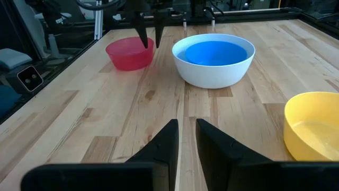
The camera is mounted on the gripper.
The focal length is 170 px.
From the end effector fingertips to the white bowl @ (x=212, y=75) it is 8.1 inches.
